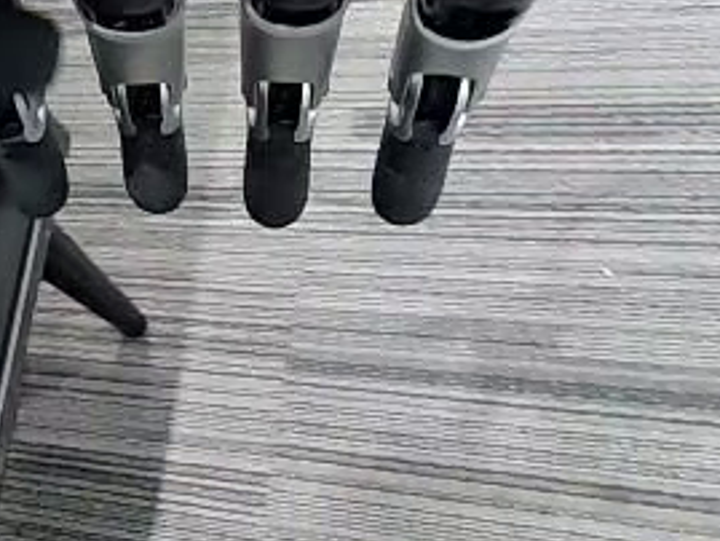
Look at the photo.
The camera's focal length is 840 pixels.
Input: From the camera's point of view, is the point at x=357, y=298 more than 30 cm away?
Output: Yes
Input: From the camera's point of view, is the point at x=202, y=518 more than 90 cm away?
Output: No
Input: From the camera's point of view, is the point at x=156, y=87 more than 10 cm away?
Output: Yes
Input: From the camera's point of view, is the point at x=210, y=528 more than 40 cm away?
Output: Yes
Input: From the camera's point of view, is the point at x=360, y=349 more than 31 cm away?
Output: Yes
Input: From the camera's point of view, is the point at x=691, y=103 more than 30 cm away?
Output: Yes
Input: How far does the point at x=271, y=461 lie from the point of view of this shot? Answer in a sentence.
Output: It's about 60.0 cm away.
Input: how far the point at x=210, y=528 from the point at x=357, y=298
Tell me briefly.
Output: Around 20.2 cm, point to point.
